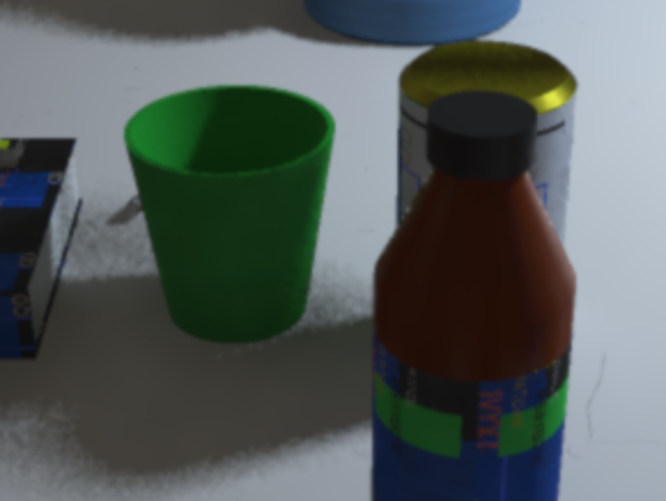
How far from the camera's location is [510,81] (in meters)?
0.519

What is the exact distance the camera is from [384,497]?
43.6 cm

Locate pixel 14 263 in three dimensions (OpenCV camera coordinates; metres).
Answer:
(-0.130, 0.005, 0.580)

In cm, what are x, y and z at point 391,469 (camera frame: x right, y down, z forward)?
(1.7, 6.5, 42.7)

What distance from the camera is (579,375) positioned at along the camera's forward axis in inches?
22.45

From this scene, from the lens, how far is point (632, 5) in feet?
3.018

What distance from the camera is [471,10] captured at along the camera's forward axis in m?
0.858

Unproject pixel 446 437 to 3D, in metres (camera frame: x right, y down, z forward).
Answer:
(0.032, 0.053, 0.407)

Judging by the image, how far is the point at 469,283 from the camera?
0.386 meters

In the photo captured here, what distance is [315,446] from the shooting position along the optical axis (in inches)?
20.95

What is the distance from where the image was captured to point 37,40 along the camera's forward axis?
2.881 feet

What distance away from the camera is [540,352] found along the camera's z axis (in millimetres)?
397
